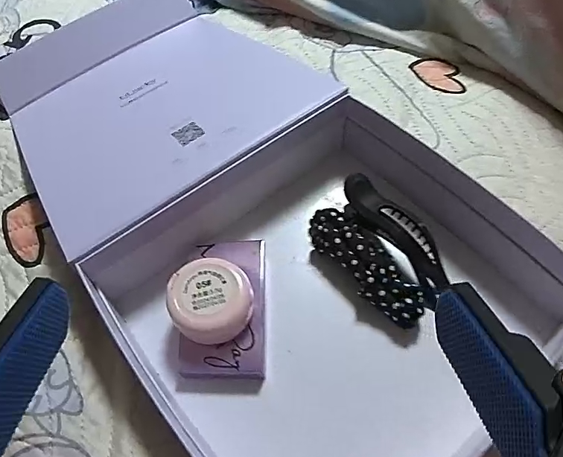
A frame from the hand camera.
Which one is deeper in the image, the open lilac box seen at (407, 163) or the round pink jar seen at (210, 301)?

The open lilac box.

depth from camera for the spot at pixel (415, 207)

324 millimeters.

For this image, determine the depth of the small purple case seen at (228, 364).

255 millimeters.

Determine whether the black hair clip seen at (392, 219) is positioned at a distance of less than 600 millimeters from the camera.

Yep.

